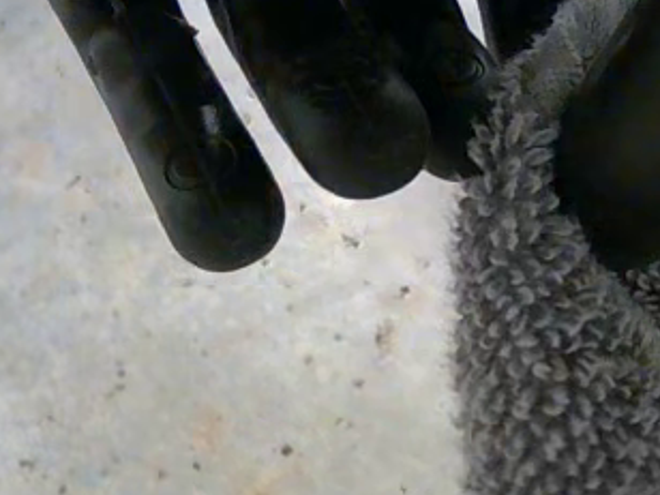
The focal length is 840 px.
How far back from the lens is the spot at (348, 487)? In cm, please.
55 centimeters

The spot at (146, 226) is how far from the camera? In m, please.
0.68 meters

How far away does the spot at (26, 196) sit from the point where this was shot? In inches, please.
29 inches

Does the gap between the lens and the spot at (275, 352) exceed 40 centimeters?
yes

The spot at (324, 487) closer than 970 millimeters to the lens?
yes

